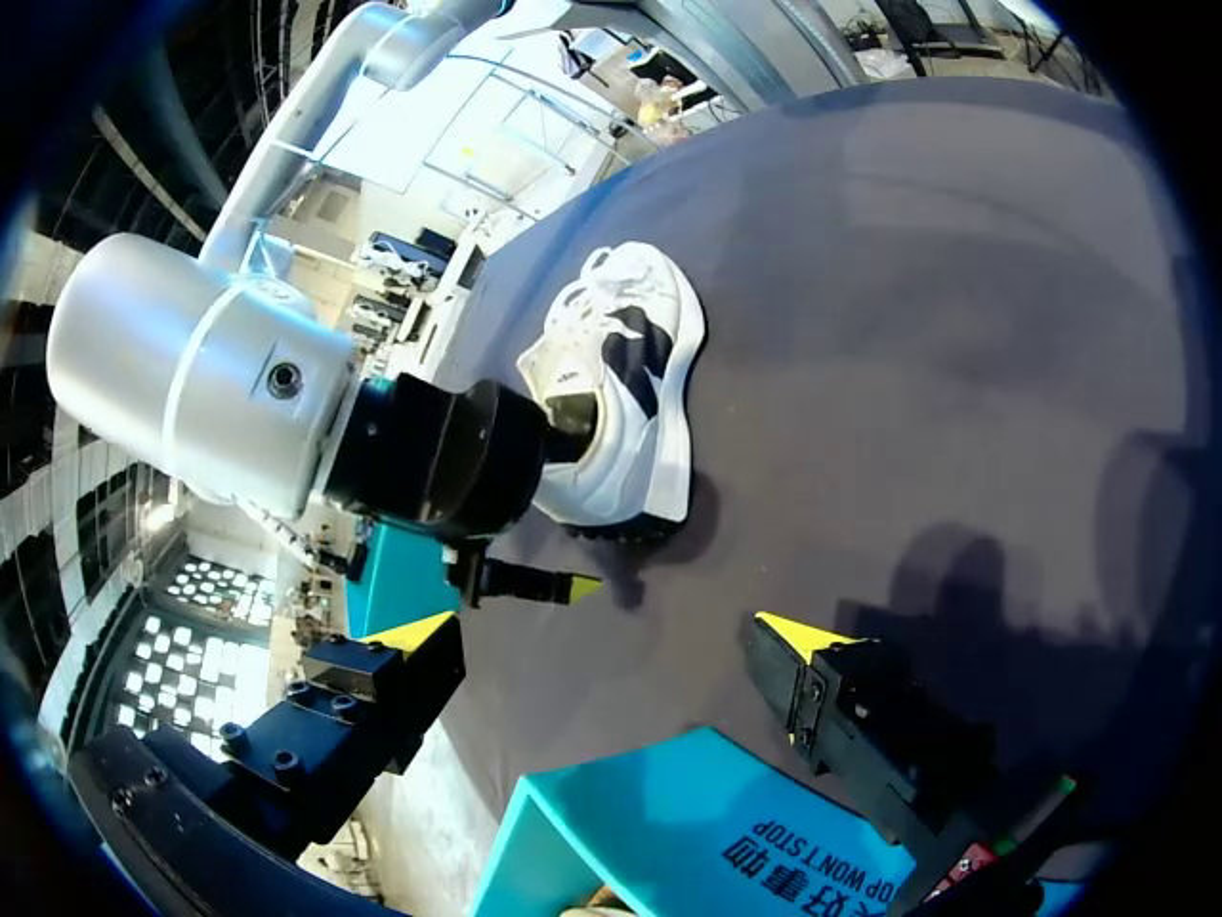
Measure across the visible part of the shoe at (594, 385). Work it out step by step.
Real size ≈ 12.4 cm
Opposite edges: (526, 379), (683, 395)
Apparent size = √((683 − 526)² + (395 − 379)²) = 158 px
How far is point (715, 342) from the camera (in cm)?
31.7
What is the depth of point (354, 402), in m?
0.155
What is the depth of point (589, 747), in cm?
29.2
